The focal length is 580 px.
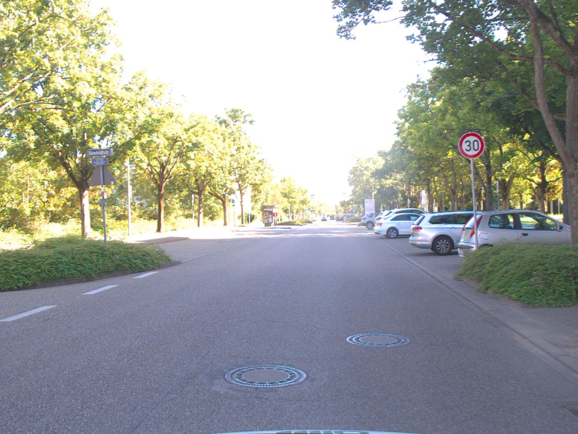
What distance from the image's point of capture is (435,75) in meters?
14.4

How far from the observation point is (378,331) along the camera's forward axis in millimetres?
7670

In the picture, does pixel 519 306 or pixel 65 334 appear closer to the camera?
pixel 65 334

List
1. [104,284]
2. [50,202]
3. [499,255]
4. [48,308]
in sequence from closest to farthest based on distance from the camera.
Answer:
[48,308] < [499,255] < [104,284] < [50,202]

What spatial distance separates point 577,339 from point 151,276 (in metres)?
10.8

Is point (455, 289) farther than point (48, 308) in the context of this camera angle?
Yes

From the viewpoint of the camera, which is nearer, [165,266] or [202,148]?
[165,266]

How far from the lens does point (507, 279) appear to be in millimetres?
10162

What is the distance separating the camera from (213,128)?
39639 millimetres

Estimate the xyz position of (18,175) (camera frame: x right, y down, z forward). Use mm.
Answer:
(-14731, -2124, 31826)

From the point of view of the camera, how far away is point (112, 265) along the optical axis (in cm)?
1565

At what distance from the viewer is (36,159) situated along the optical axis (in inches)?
1220

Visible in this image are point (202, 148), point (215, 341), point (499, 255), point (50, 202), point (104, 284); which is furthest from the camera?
point (202, 148)

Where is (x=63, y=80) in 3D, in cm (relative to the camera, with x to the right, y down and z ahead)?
(-735, -424, 1902)

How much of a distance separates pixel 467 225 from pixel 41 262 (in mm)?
11302

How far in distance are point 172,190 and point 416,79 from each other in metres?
46.6

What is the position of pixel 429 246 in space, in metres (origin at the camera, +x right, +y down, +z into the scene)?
(4.93, 0.99, 20.46)

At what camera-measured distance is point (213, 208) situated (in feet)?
232

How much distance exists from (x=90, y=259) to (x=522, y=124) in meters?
17.3

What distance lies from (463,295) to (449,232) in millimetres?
9464

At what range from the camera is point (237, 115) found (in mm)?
49062

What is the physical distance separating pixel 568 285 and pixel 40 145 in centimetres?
2353

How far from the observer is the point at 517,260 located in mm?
10485
